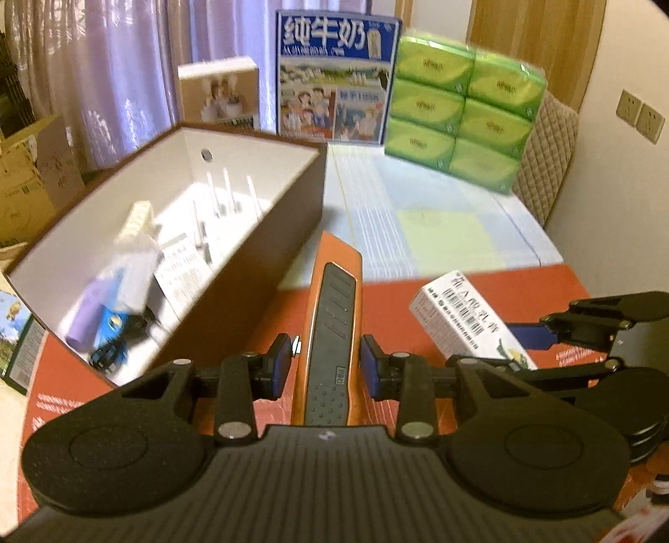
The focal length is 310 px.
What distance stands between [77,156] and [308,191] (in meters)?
1.732

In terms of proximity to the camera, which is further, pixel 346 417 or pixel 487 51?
pixel 487 51

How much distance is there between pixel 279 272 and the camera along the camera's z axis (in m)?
0.347

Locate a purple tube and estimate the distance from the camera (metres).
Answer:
(85,317), 0.275 metres

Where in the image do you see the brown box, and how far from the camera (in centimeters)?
(267, 260), 29.6 centimeters

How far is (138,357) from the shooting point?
0.275 meters

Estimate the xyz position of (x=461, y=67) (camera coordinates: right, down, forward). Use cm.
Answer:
(22.3, -32.5, 40.5)

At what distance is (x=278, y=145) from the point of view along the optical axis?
1.258 feet

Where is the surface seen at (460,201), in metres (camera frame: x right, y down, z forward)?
(0.235, -0.109, 0.503)

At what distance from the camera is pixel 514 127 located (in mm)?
433

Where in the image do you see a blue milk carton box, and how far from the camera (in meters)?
(334, 76), 0.506 meters

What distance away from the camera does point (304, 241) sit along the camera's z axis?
1.321 ft

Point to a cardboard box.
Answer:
(28, 174)

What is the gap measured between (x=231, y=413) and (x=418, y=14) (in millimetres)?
1060

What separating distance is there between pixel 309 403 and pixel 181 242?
0.291m

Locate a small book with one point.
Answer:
(20,338)

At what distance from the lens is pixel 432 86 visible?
0.452 m

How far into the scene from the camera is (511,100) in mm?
404

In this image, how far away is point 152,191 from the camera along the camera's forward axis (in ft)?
1.321

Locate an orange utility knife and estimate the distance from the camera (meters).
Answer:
(332, 317), 0.149 meters

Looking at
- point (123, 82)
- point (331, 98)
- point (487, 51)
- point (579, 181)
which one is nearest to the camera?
point (487, 51)

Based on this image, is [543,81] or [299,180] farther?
[543,81]

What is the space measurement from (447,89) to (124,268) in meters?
0.559
